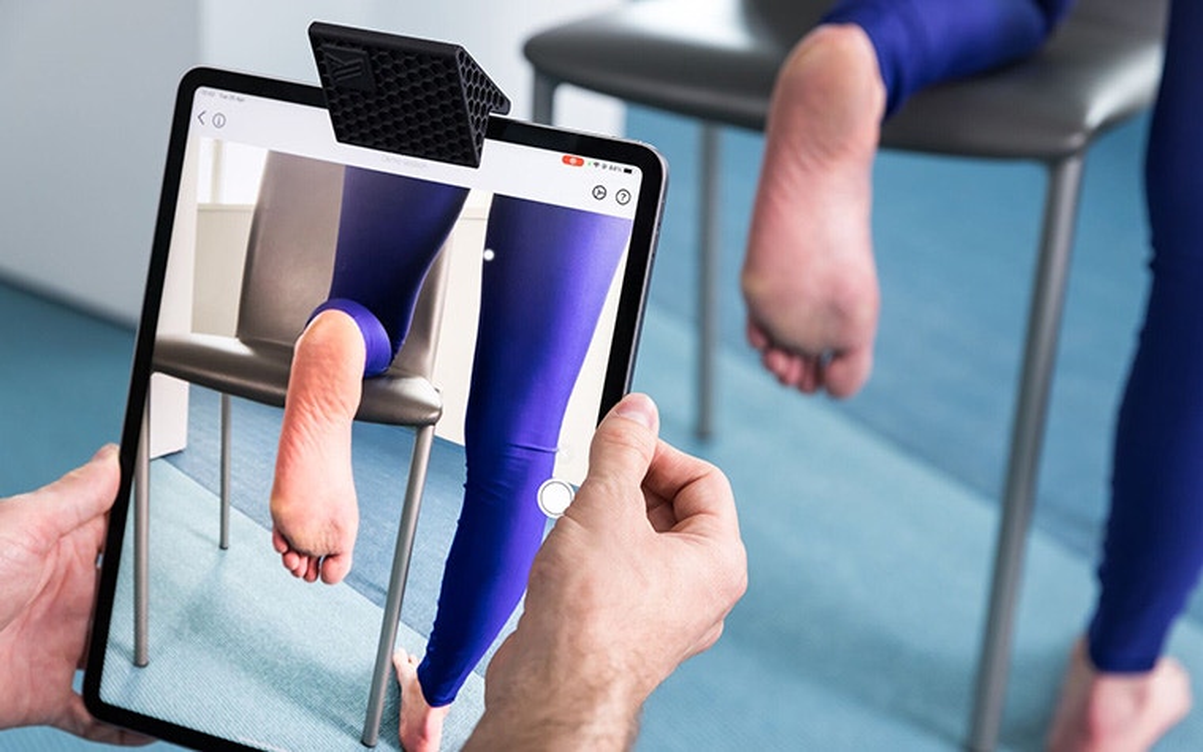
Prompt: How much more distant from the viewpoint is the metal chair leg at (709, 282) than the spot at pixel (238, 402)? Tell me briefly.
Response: 100 centimetres farther.

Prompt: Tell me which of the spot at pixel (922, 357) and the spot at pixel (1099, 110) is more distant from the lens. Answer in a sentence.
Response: The more distant is the spot at pixel (922, 357).

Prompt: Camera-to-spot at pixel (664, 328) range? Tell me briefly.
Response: Maybe 248 centimetres.

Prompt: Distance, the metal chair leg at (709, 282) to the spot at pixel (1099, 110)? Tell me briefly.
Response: roughly 65 centimetres

